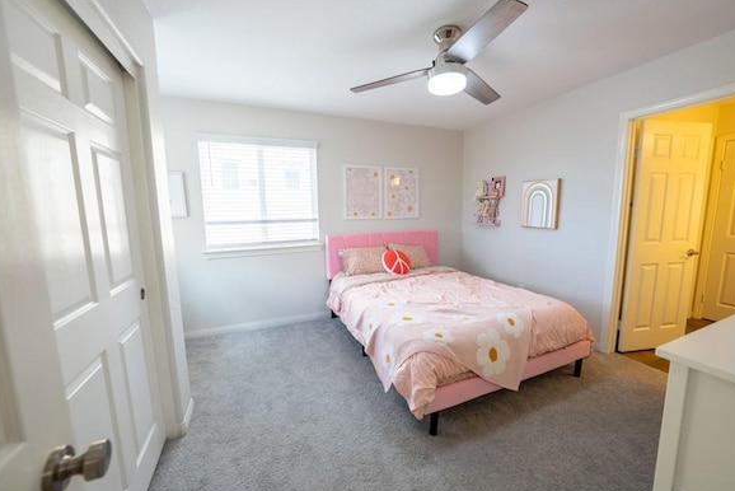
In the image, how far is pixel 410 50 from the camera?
2.09 metres

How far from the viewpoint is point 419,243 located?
3974mm

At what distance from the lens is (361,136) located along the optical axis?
3634 millimetres

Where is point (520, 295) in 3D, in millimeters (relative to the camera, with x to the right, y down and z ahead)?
(1320, 431, 2546)

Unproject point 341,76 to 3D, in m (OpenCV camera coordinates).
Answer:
(-0.21, -1.39, 2.49)

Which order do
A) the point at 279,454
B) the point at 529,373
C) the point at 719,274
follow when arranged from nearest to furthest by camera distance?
the point at 279,454 → the point at 529,373 → the point at 719,274

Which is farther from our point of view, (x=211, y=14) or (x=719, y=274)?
(x=719, y=274)

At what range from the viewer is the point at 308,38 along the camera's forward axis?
6.41 feet

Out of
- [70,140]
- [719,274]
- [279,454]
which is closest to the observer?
[70,140]

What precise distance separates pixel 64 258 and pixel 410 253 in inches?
123

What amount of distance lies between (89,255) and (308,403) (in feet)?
5.18

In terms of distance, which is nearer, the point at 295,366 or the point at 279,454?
the point at 279,454

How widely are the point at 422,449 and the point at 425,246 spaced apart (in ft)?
8.71

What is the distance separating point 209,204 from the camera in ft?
10.3

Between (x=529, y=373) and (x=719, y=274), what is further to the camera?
(x=719, y=274)

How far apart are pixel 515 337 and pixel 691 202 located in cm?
224

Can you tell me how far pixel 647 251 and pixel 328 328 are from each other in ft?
10.3

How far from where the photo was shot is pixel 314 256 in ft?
11.8

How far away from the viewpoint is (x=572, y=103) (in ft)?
9.13

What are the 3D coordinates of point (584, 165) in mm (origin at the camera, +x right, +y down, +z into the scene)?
(2008, -735, 2735)

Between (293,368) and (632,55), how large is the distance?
11.7 ft

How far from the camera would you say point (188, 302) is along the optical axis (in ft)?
10.3

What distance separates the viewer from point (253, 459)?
5.41ft
